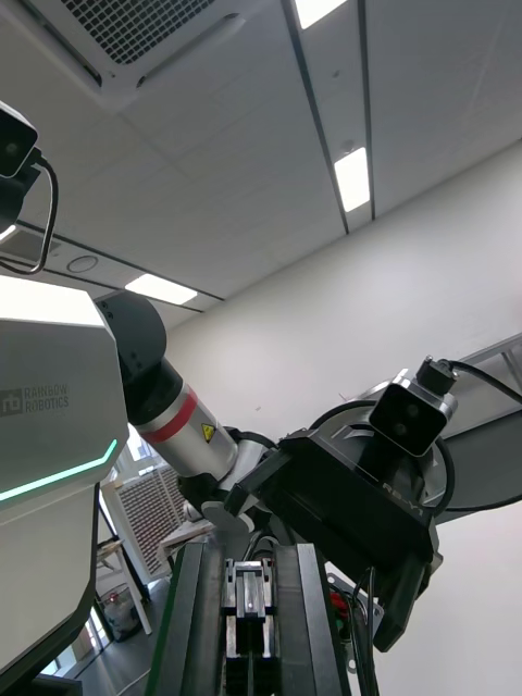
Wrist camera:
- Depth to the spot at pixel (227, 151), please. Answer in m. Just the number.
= 2.99
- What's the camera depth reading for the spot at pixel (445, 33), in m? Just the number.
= 2.66
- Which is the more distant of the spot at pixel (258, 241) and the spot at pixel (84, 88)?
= spot at pixel (258, 241)
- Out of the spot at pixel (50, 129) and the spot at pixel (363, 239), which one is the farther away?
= spot at pixel (363, 239)
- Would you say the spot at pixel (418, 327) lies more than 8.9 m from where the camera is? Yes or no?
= no
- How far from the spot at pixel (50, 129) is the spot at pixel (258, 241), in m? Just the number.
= 2.52
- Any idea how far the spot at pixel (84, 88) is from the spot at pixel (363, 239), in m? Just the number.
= 3.71
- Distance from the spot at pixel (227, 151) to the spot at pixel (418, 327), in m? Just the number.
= 2.89
